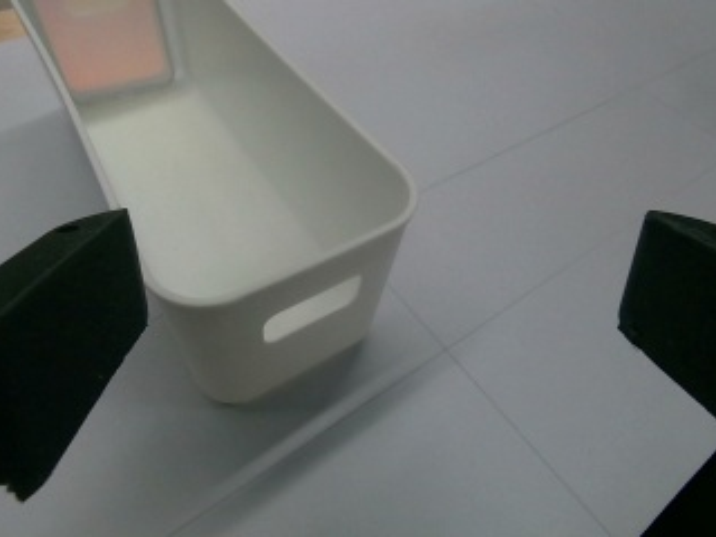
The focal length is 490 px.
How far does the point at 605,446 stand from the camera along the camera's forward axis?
0.730ft

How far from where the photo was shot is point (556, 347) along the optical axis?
0.251 meters

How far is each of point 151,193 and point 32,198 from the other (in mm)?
67

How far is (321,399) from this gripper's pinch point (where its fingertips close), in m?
0.133

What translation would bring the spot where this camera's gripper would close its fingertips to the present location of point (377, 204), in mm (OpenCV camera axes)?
(5, -22, 94)

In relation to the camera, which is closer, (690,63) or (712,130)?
(712,130)

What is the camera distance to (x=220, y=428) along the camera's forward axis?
8.28 inches

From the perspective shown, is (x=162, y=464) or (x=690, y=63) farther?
(x=690, y=63)

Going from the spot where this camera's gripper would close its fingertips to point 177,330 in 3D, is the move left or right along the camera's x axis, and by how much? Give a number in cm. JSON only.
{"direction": "left", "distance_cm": 6.3}

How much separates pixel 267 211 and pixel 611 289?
20.4 centimetres

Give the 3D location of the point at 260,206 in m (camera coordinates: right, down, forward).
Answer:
(-0.058, -0.037, 0.289)

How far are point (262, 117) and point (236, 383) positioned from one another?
0.150m

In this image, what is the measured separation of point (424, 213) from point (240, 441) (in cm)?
16.9

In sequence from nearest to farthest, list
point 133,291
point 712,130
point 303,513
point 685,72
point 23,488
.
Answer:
point 23,488 < point 133,291 < point 303,513 < point 712,130 < point 685,72

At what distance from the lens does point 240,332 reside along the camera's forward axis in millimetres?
160

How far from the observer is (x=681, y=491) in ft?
0.700

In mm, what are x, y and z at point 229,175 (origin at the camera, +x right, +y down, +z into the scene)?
(-80, -58, 302)

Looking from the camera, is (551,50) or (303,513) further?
(551,50)

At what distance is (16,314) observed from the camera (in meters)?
0.059

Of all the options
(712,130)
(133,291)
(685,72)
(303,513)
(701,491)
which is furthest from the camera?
(685,72)

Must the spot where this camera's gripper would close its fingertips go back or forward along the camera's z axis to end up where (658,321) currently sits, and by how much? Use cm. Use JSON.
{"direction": "back", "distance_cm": 2.6}

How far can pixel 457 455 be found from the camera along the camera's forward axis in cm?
21.4

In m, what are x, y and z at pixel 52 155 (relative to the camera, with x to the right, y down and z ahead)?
(-0.193, -0.071, 0.302)

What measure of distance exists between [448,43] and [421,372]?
316 mm

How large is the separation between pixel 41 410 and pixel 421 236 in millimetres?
243

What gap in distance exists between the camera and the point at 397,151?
1.094 feet

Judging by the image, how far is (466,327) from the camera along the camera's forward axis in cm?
25.4
